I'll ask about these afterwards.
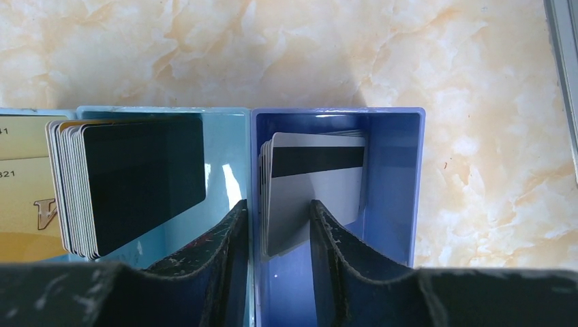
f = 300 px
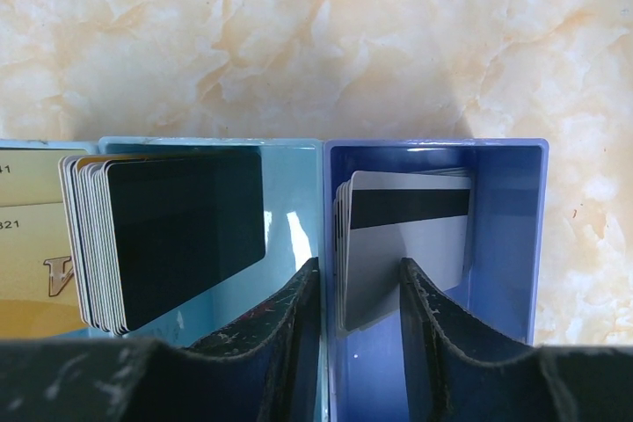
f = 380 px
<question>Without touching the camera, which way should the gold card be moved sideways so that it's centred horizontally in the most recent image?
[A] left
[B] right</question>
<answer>B</answer>
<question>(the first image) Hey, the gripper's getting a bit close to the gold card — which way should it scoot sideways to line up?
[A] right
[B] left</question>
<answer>B</answer>
